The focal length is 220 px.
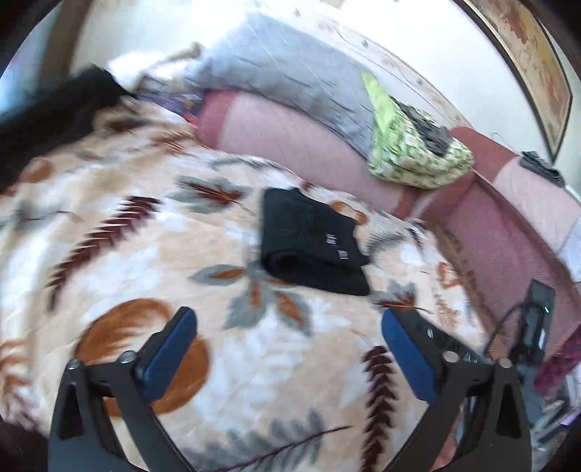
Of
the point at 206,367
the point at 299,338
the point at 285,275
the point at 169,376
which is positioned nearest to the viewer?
the point at 169,376

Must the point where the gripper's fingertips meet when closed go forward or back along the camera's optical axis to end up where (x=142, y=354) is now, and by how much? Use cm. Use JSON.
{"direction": "back", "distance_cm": 6.5}

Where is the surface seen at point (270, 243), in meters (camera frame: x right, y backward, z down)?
(-0.025, -0.292, 0.000)

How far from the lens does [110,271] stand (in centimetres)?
18.5

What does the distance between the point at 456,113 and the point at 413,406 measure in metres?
1.245

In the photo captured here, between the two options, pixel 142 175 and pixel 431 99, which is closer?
pixel 142 175

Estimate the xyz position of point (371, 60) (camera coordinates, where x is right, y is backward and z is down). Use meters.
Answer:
(0.338, -0.640, -0.749)

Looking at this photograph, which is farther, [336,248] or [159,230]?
[336,248]

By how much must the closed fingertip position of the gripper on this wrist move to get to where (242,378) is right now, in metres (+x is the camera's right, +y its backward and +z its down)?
(-0.043, -0.045, 0.090)

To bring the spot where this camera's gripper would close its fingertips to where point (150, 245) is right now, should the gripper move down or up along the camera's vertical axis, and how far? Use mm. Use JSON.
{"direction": "up", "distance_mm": 32}

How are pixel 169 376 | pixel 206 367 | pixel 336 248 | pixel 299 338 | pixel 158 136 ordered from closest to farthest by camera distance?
pixel 169 376 < pixel 206 367 < pixel 299 338 < pixel 336 248 < pixel 158 136

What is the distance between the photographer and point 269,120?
562mm

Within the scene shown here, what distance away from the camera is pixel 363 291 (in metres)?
0.340

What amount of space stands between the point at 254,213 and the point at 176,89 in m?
0.479

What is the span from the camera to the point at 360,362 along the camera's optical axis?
0.243m

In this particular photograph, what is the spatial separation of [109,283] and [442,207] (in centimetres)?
101.7

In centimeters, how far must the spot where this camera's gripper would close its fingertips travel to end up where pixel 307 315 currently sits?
15.5

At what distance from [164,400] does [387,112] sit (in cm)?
77.9

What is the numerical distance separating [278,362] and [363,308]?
0.573 feet

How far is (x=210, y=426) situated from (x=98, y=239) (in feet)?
0.785

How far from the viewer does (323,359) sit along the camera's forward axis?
229 millimetres

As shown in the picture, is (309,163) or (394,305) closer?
(394,305)

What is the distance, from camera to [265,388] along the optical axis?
0.582ft

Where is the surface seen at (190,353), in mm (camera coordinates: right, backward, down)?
(-91, -173, 101)

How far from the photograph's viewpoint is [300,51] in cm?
50.5

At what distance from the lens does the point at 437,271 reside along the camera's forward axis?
548 millimetres

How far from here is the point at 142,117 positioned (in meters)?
0.430
